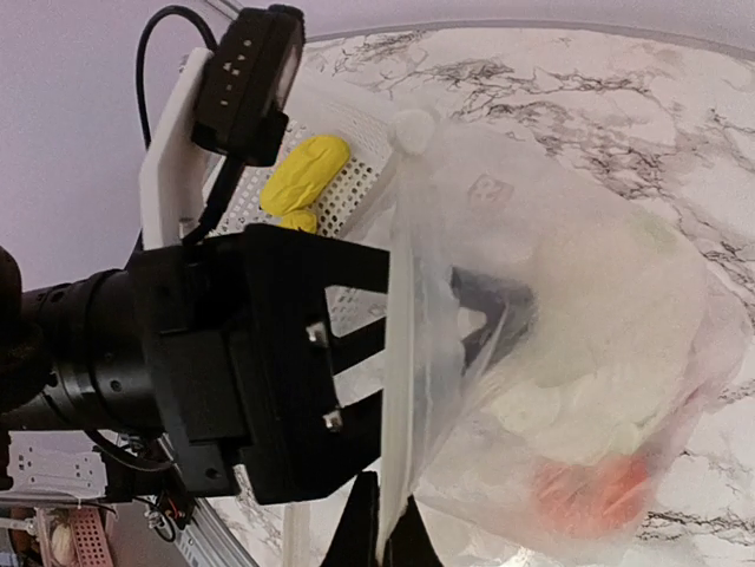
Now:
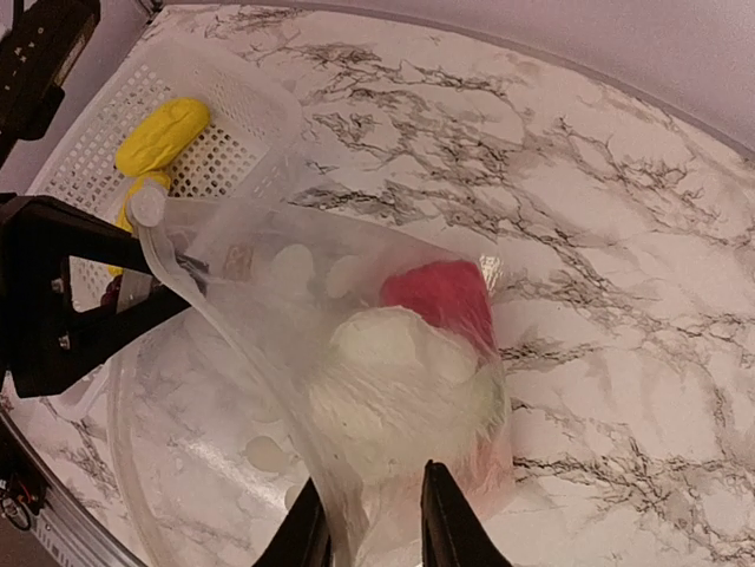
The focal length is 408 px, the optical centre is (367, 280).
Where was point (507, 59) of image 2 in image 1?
[644, 50]
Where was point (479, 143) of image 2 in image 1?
[629, 150]
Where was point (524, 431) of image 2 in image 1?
[684, 482]
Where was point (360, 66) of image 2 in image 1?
[493, 81]
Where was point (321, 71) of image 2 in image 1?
[455, 92]
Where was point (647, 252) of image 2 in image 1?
out of view
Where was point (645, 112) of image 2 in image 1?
out of view
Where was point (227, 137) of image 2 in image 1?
[369, 170]
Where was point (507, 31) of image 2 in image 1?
[638, 18]
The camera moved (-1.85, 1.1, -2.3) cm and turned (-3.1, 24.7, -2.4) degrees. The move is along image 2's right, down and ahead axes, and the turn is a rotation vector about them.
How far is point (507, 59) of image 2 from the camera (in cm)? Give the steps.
In image 1: (644, 50)
Lens distortion: too large to triangulate
Estimated depth ~ 38.1 cm
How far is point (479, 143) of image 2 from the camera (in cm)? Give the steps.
In image 1: (629, 150)
Lens distortion: too large to triangulate
Estimated depth ~ 36.7 cm
